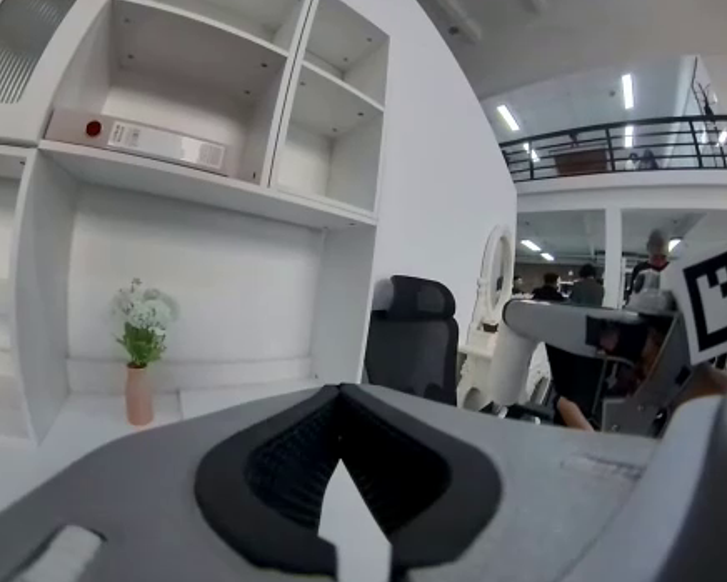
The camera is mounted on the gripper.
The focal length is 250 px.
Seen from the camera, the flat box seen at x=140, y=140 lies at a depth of 10.4 inches.
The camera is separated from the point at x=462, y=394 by 59.9 inches.
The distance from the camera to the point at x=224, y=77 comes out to 17.0 inches.
